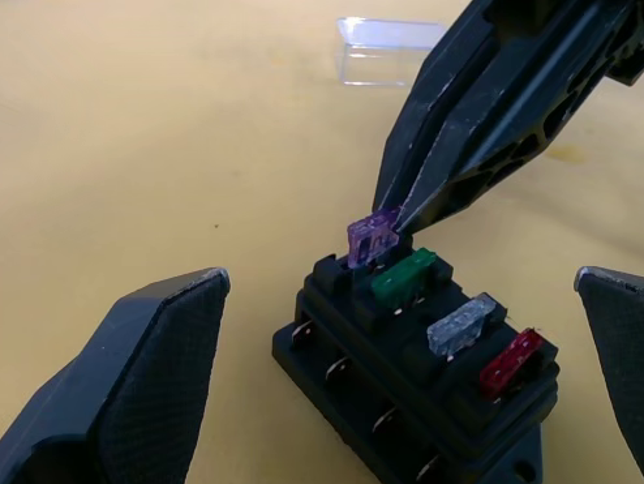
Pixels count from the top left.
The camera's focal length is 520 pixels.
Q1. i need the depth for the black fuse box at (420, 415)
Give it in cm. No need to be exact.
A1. It's roughly 11 centimeters from the lens.

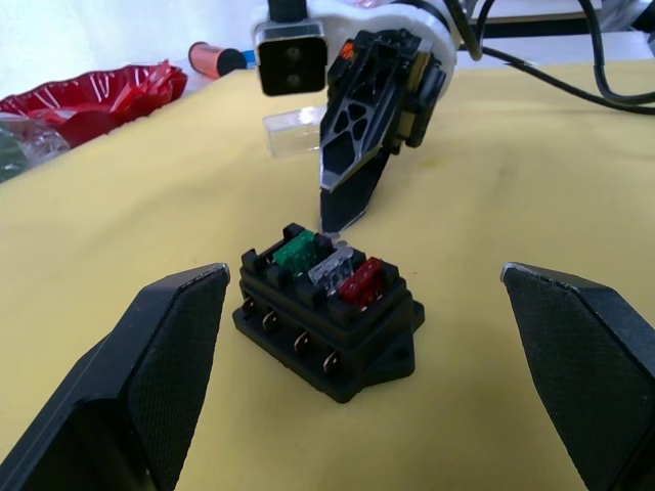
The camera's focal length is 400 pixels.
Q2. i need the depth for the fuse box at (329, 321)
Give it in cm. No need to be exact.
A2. It's roughly 14 centimeters from the lens.

